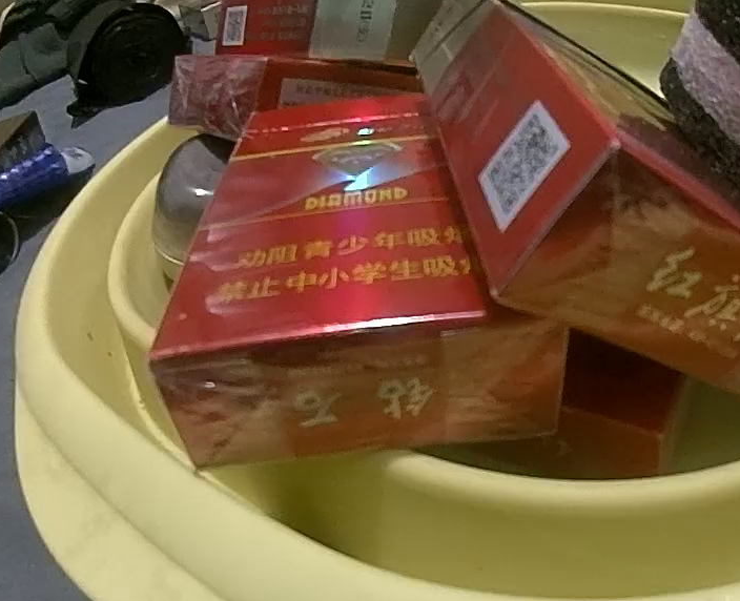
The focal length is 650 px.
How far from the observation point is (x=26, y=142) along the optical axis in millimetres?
305

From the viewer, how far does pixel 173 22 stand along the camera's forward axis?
1.033 ft

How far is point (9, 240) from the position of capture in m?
0.230

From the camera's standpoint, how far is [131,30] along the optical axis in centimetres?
30.8

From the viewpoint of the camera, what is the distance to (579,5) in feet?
0.735

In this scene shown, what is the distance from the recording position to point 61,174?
0.238 meters

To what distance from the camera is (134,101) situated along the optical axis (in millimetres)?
322

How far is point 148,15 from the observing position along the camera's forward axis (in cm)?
30.9
